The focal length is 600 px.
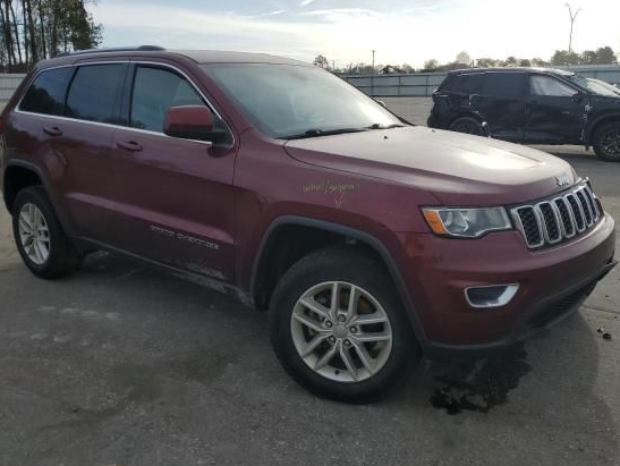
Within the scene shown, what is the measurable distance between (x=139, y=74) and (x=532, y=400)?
124 inches

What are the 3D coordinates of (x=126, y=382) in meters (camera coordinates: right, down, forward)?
(-1.01, 0.82, 3.31)

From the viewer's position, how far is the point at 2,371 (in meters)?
3.45

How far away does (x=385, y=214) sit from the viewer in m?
2.77

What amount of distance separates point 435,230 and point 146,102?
2262 mm

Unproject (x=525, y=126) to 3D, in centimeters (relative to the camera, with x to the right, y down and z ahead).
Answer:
(416, -206, 1158)

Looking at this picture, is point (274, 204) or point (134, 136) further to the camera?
point (134, 136)

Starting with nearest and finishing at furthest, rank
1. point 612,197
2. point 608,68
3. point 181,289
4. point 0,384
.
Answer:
point 0,384
point 181,289
point 612,197
point 608,68

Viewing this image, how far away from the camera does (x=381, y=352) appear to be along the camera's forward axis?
296 cm

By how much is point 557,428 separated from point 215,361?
73.8 inches

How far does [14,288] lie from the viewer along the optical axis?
481 cm

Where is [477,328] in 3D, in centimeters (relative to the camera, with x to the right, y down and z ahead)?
(76, 43, 272)

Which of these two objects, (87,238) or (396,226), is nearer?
(396,226)

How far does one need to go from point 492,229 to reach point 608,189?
663cm

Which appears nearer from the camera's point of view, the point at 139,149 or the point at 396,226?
the point at 396,226

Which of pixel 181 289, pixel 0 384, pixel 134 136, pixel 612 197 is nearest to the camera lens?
pixel 0 384

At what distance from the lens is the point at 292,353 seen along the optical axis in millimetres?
3146

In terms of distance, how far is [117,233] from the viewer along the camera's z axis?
4.16 metres

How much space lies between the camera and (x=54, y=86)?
4775 mm

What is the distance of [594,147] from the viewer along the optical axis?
1125cm

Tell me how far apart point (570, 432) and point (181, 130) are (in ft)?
8.15

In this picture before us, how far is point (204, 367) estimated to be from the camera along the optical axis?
137 inches

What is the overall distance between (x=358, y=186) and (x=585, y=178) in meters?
1.65
